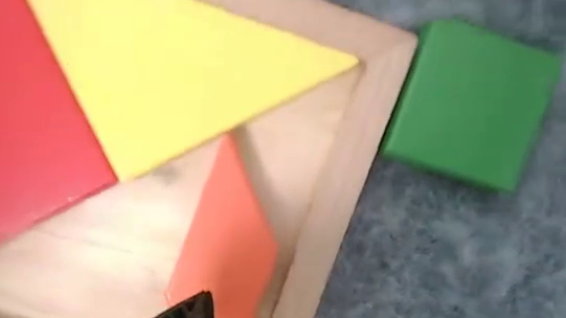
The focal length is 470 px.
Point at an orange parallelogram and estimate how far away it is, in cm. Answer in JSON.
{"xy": [229, 233], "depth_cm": 13.8}
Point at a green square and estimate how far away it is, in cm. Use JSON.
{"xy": [470, 100], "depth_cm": 12.2}
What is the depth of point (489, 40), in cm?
12.0
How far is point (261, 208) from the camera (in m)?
0.14
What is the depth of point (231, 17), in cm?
12.6
